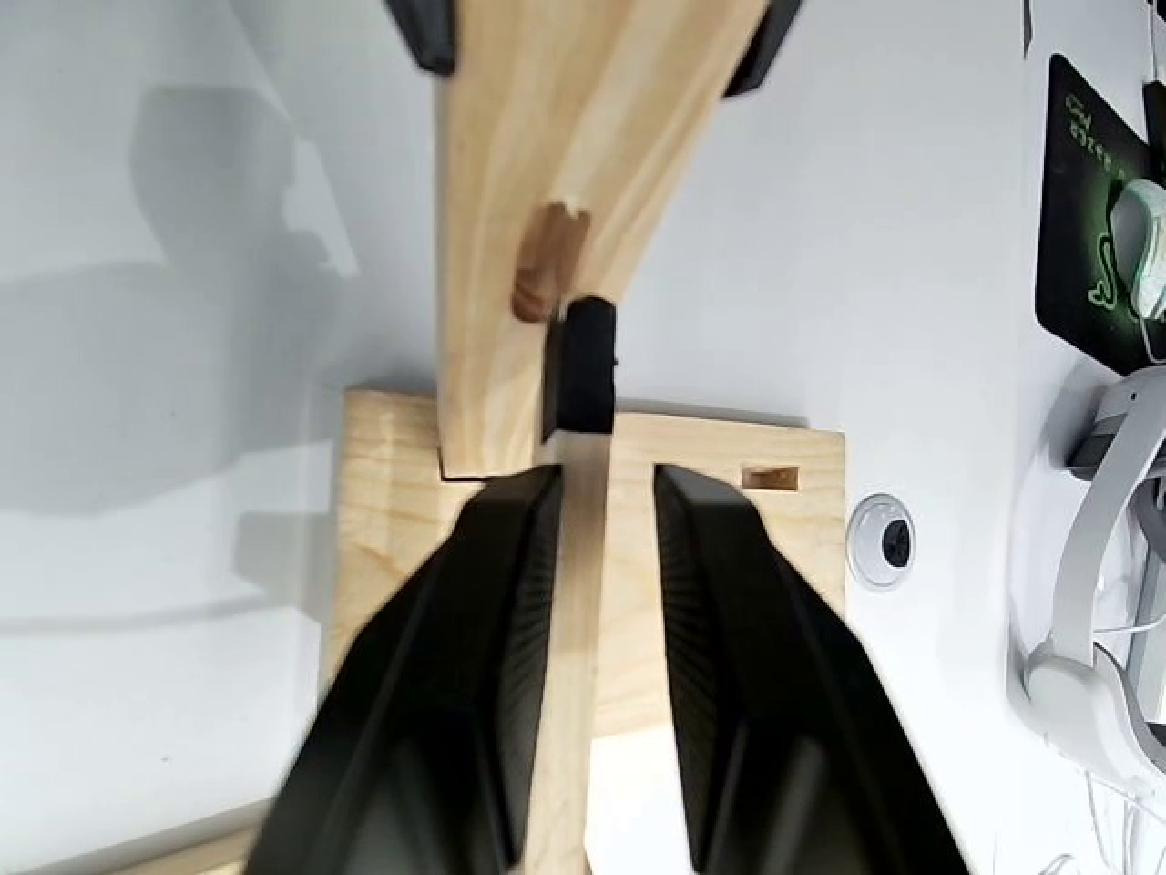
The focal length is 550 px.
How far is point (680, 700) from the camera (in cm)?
8.0
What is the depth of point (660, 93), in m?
0.071
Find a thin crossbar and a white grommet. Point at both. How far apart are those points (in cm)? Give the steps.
Thin crossbar: at (578, 549), depth ≈ 10.8 cm
White grommet: at (877, 542), depth ≈ 32.9 cm
Difference across the image ≈ 17.3 cm
Depth difference = 32.9 − 10.8 = 22.1 cm
Total distance = √(difference across the image² + depth difference²) = √(17.3² + 22.1²) = 28.1 cm
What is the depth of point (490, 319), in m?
0.110
